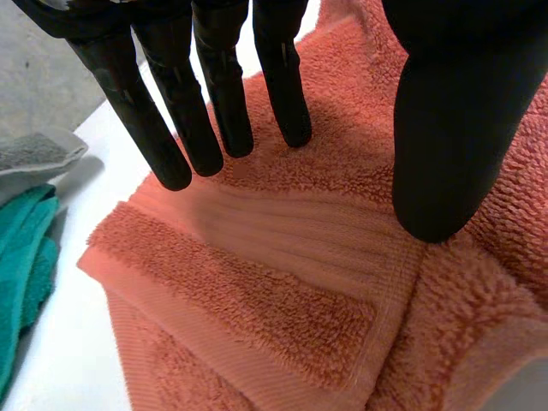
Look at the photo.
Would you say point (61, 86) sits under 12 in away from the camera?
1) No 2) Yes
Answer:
1
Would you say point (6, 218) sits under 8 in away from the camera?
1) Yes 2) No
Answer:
2
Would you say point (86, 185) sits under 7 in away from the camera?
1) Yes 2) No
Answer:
2
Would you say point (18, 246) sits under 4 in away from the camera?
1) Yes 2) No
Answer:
2
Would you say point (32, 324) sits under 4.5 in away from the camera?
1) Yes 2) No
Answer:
2
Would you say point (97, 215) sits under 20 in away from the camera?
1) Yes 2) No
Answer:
1
